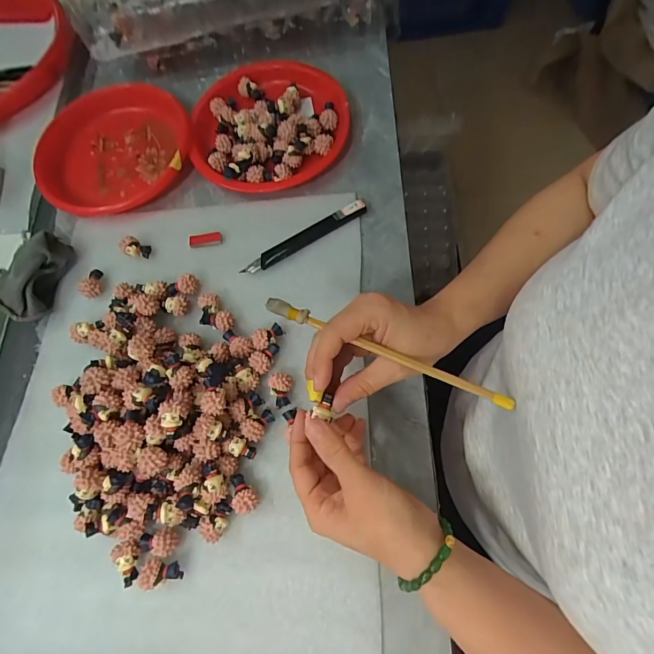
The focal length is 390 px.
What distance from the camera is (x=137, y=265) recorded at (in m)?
0.406

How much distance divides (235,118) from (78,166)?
195 mm

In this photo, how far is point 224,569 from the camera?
0.305 metres

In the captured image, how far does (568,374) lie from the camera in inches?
8.60

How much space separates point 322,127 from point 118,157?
0.245m

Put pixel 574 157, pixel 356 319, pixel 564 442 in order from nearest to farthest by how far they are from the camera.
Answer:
1. pixel 564 442
2. pixel 356 319
3. pixel 574 157

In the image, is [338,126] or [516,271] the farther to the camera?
[338,126]

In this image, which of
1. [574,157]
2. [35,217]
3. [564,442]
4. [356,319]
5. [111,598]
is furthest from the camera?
[574,157]

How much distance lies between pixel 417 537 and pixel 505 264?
0.710 ft

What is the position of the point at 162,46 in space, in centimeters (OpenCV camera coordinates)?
(-19.5, -33.2, 46.4)

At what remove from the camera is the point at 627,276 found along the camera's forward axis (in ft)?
0.635

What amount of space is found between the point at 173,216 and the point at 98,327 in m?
0.142

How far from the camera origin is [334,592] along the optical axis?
0.294 meters

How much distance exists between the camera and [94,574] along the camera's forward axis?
0.317 m

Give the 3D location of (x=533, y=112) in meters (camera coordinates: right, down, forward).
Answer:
(0.662, -0.688, 1.257)

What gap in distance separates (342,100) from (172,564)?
47.3cm

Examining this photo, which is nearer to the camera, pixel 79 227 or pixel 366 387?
pixel 366 387

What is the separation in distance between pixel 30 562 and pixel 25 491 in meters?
0.057

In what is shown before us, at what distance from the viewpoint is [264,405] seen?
345mm

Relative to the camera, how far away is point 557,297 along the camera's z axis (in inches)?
9.05

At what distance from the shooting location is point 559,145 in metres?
1.347

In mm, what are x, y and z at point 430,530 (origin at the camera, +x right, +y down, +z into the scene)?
(66, 130, 251)
